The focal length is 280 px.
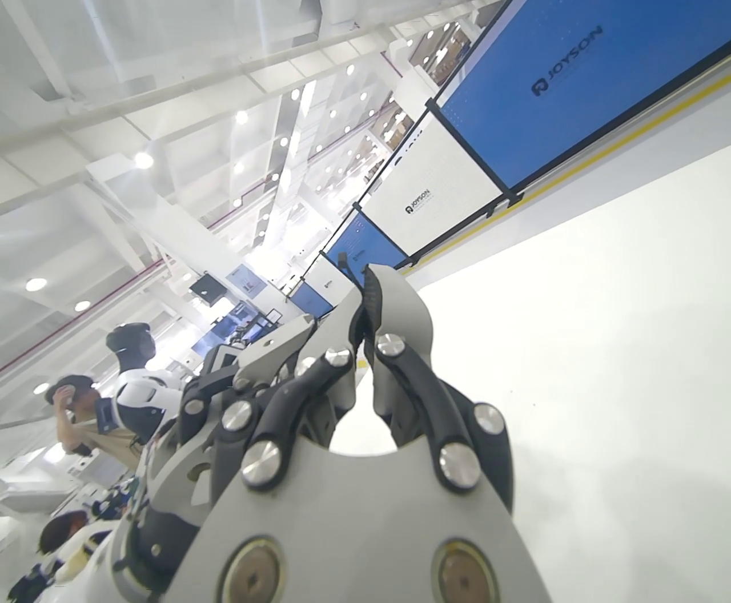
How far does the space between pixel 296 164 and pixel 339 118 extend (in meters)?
2.03

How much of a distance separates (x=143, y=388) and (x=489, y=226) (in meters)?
2.54

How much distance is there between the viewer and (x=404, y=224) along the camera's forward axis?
295.4 cm

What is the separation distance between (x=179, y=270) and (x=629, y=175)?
27.006 feet

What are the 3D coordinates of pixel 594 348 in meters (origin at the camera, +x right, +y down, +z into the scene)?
(0.203, 0.052, 0.233)

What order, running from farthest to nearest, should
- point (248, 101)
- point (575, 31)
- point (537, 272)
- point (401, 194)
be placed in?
point (248, 101)
point (401, 194)
point (575, 31)
point (537, 272)

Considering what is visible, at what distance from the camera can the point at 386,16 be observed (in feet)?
25.74

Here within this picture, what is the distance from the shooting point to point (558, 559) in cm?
16.1

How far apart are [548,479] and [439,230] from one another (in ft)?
9.15

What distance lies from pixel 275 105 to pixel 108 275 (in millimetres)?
5954

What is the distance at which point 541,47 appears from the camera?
1.55m

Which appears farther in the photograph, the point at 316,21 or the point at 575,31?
the point at 316,21

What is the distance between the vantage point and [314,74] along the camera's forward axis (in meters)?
6.93

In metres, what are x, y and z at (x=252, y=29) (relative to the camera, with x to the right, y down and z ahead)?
(-2.761, -6.118, 5.962)

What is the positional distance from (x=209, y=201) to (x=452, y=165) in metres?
7.31

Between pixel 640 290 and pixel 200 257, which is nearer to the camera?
pixel 640 290

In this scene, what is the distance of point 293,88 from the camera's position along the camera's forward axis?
6.74 meters

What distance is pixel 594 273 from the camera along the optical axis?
285 millimetres

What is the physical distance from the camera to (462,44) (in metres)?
8.52

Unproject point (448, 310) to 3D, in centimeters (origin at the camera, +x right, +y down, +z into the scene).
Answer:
(14.8, 3.9, 48.6)

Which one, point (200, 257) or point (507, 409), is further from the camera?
point (200, 257)

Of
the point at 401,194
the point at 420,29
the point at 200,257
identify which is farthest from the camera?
the point at 420,29

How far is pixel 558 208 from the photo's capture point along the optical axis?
159.2 cm
